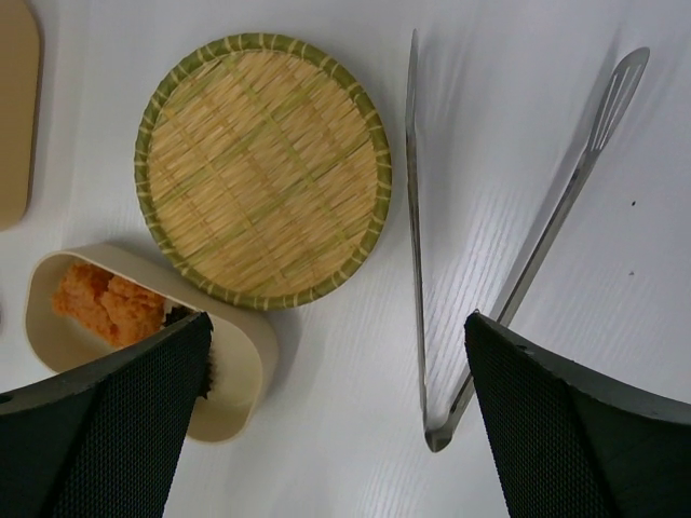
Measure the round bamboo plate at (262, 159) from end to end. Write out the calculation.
Actual span ≈ 17.7 cm
Endpoints: (263, 33), (263, 309)
Apparent span = 309 - 33 = 276 px
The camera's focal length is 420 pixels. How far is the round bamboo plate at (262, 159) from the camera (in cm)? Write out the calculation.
Distance = focal length * actual span / apparent span = 420 * 17.7 / 276 = 26.9 cm
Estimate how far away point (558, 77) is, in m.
0.25
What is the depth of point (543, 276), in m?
0.28
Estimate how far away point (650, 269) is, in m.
0.27
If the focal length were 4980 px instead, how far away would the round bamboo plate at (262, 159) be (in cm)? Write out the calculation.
Distance = focal length * actual span / apparent span = 4980 * 17.7 / 276 = 319.4 cm
